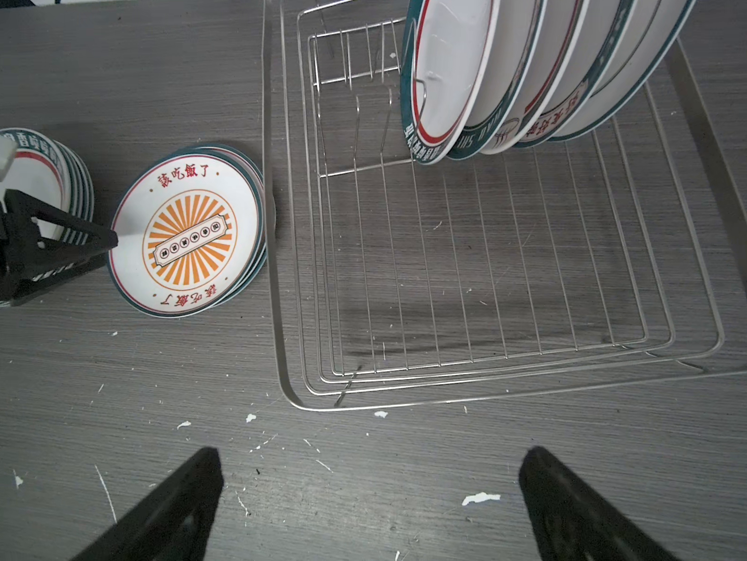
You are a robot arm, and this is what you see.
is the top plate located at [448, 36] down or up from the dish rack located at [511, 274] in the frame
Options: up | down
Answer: up
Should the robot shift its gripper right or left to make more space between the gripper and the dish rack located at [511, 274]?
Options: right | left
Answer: left
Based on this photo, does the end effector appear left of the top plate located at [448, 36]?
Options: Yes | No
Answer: Yes
